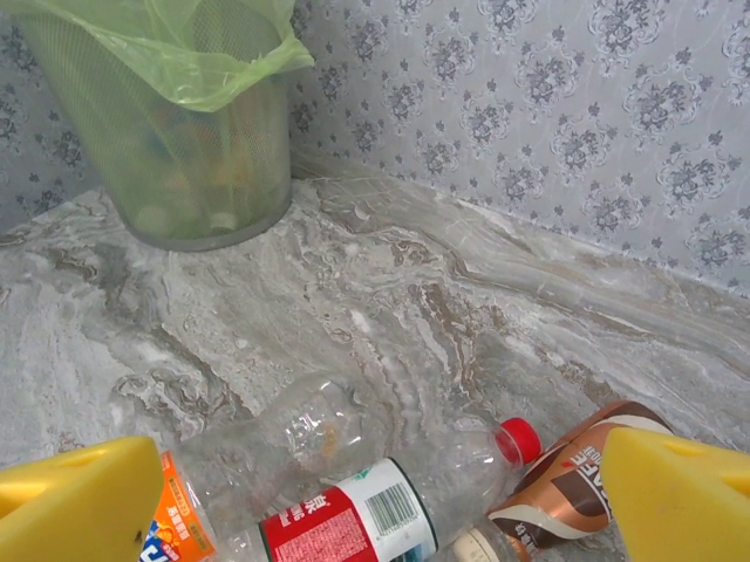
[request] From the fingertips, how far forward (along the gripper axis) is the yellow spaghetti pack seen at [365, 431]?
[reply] No yellow spaghetti pack visible
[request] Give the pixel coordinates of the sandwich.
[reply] Not visible
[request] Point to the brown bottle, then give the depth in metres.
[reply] [574, 468], 0.292 metres
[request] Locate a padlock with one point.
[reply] Padlock not found
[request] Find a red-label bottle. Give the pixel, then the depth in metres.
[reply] [346, 515], 0.264 metres
